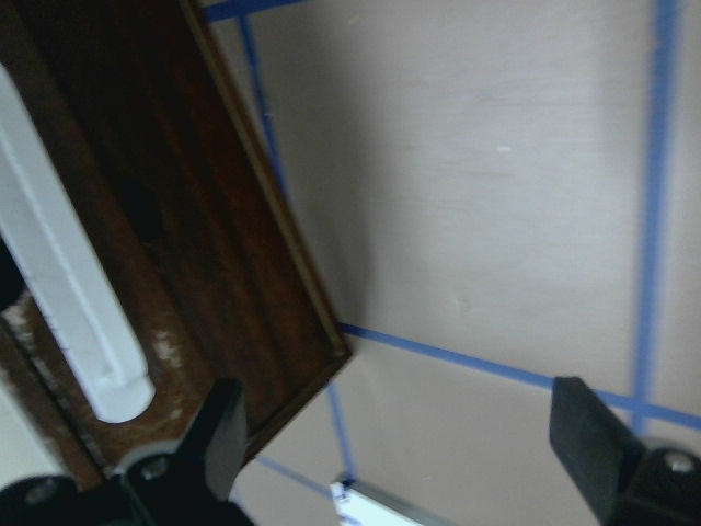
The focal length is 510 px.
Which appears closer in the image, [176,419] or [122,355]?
[122,355]

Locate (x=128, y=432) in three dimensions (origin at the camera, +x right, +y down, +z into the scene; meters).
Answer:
(-0.124, 0.092, 0.275)

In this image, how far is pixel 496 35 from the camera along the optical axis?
0.807 ft

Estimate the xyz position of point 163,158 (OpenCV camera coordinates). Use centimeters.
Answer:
(-11.7, -6.2, 30.7)

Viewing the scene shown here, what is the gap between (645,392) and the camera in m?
0.285

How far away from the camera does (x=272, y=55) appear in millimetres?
326

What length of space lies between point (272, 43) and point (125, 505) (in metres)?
0.293

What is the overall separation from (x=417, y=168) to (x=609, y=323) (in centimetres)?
13.8

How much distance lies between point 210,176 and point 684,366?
0.293 meters

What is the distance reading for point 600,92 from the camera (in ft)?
0.760

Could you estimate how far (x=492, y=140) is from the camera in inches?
10.65

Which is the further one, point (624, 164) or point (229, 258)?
point (229, 258)

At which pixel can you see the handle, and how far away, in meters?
(65, 297), 0.241 meters

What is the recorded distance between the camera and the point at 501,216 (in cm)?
28.8

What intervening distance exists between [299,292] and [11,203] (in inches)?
7.59

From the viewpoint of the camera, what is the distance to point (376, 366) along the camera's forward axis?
410 mm

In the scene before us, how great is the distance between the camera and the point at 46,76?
10.35 inches

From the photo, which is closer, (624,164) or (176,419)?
(624,164)
